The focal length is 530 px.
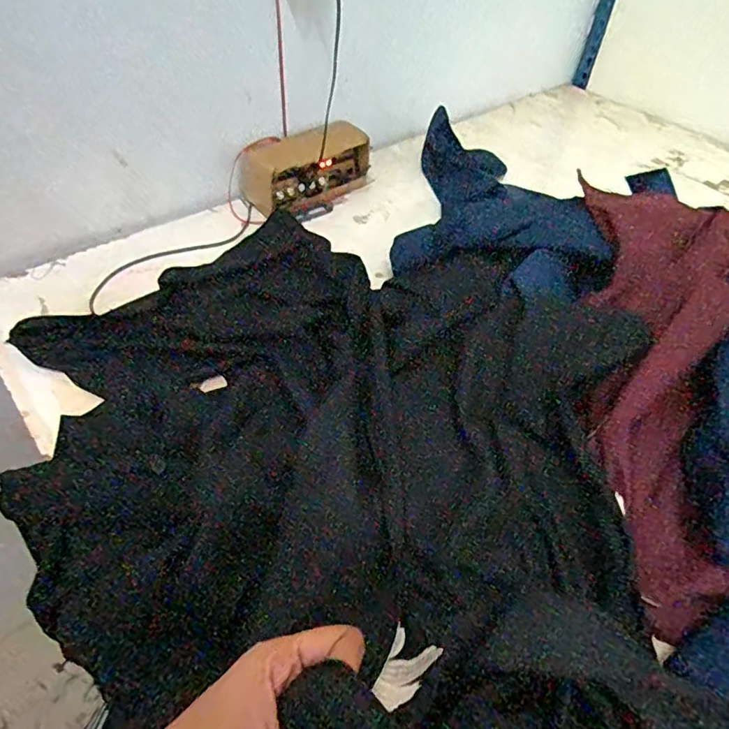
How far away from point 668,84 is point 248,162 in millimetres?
891

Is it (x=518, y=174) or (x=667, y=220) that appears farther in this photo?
(x=518, y=174)

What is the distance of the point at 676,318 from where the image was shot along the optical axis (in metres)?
0.450

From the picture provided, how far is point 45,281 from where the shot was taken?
24.75 inches

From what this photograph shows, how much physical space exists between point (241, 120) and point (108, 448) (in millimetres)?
462

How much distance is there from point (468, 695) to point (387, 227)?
57.2cm

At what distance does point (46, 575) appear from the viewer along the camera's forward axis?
0.411m

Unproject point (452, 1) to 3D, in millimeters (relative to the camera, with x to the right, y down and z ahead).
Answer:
(143, -587, 854)

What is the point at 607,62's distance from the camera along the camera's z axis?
107.5 centimetres

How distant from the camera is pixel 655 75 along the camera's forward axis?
1.063 m

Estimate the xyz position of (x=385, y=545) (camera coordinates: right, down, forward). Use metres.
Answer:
(0.019, 0.160, 0.470)

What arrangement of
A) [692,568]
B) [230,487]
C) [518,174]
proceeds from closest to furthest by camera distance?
[692,568]
[230,487]
[518,174]

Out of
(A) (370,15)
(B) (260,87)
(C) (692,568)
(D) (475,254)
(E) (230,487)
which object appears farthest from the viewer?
(A) (370,15)

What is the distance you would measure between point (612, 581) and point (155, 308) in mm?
517

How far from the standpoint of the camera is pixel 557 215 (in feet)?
1.870

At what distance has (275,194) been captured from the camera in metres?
0.726

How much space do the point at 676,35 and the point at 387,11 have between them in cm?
61.5

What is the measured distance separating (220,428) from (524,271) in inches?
13.61

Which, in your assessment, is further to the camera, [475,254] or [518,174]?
[518,174]

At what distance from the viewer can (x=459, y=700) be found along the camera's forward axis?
1.265 ft

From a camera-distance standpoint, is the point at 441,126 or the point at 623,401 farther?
the point at 441,126

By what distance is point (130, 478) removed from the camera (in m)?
0.468

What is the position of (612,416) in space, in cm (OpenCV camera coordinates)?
(20.3, 4.3, 43.2)
